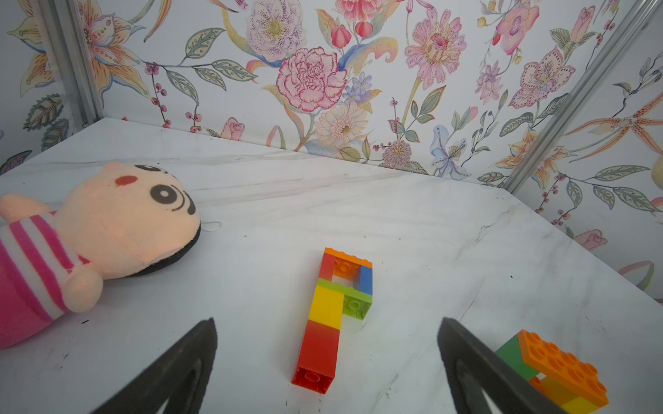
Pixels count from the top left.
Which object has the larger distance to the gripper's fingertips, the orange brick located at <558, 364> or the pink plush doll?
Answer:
orange brick
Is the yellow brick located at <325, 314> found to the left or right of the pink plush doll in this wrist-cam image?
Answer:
right
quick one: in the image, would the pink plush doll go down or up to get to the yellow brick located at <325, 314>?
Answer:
down
